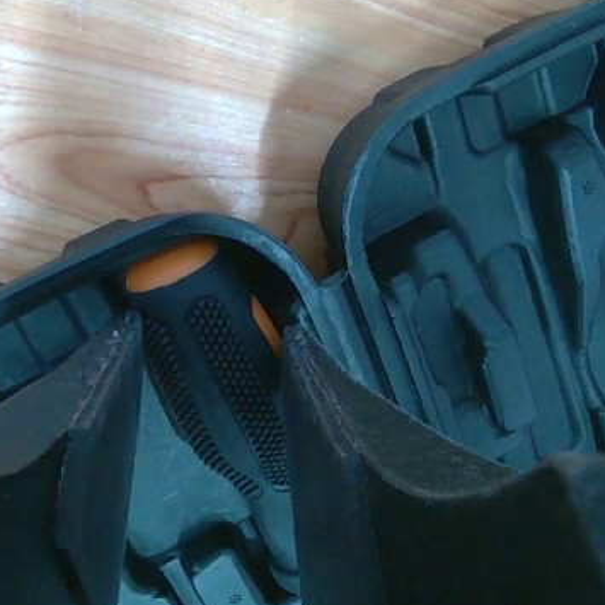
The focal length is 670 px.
**how far is the case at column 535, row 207 off the gripper centerline, left or right?**
right: 8 centimeters

**Fingertips to the screwdriver at column 210, row 334, what's the distance?**
about 1 centimeter

**How far past the fingertips, in the pointing direction, is the case?**
about 4 centimeters

